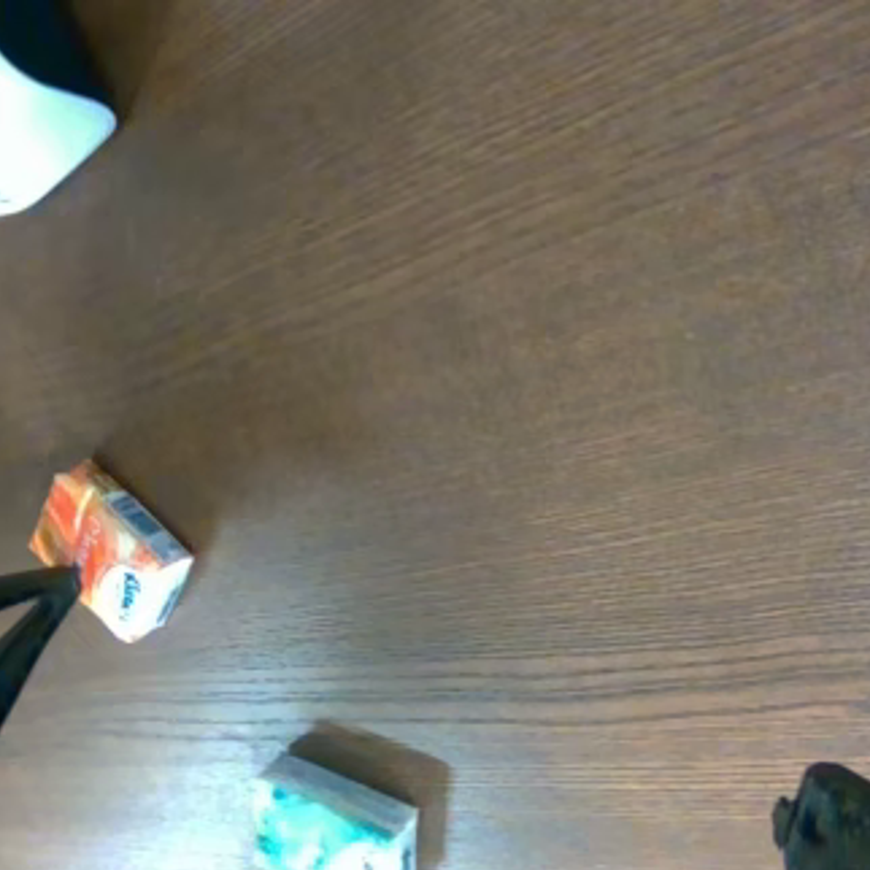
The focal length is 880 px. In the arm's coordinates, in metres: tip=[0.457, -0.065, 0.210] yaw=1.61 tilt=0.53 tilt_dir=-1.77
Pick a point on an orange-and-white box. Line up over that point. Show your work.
Orange-and-white box: pixel (98, 530)
Going straight down, the gripper lands at: (712, 414)
Error right in the image: about -0.255 m
Error up in the image: about -0.083 m
Image right, in the arm's axes = (cos(yaw), sin(yaw)) = (cos(1.61), sin(1.61)) = (-0.039, 0.999)
Image up, in the arm's axes = (-sin(yaw), cos(yaw)) = (-0.999, -0.039)
Move = error right * image right + error up * image up = -0.255 * (-0.039, 0.999) + (-0.083) * (-0.999, -0.039) = (0.093, -0.252) m
Target = tip + move = (0.457, -0.065) + (0.093, -0.252) = (0.550, -0.317) m
Length of the move = sqrt(0.093^2 + (-0.252)^2) = 0.269 m
Lined up already (within 0.02 m)? 0.269 >= 0.02, so no
